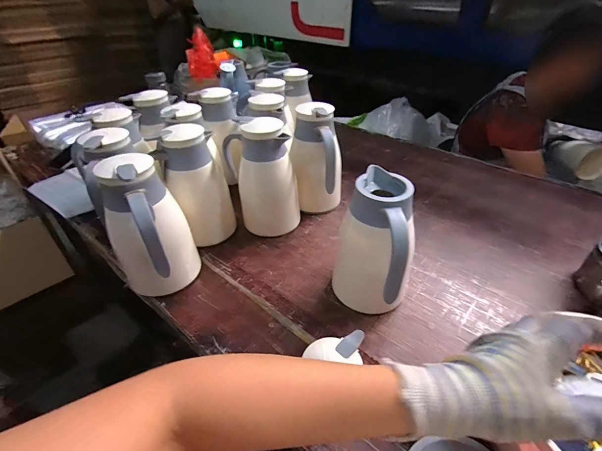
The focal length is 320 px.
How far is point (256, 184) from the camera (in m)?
0.655
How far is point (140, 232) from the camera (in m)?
0.511
